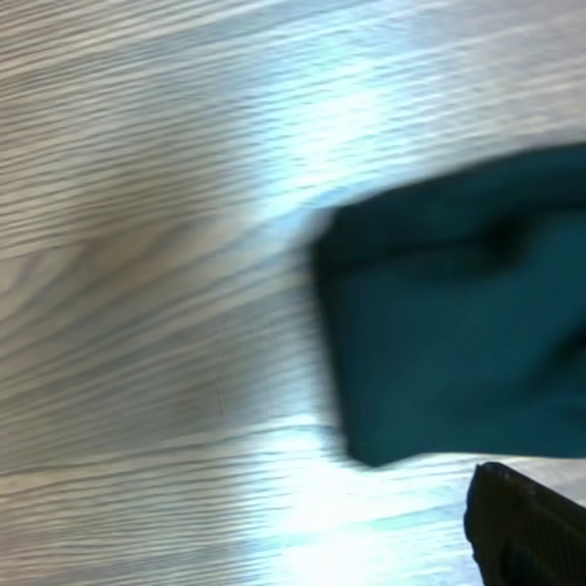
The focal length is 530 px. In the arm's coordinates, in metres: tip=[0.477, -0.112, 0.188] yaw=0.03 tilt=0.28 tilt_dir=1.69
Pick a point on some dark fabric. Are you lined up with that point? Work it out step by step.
Dark fabric: pixel (526, 279)
Going straight down, the gripper lands at: (227, 293)
Gap right in the picture ≈ 0.151 m
Gap up in the picture ≈ 0.011 m
Picture right, in the arm's axes = (cos(yaw), sin(yaw)) = (cos(0.03), sin(0.03)) = (1.000, 0.030)
Picture up, in the arm's axes = (-sin(yaw), cos(yaw)) = (-0.030, 1.000)
Move = gap right · picture right + gap up · picture up = 0.151 · (1.000, 0.030) + 0.011 · (-0.030, 1.000) = (0.151, 0.016) m
Target = tip + move = (0.477, -0.112) + (0.151, 0.016) = (0.628, -0.096) m
Distance to move = √(0.151² + 0.016²) = 0.152 m
Lined up (within 0.02 m)? 0.152 ≥ 0.02, so no
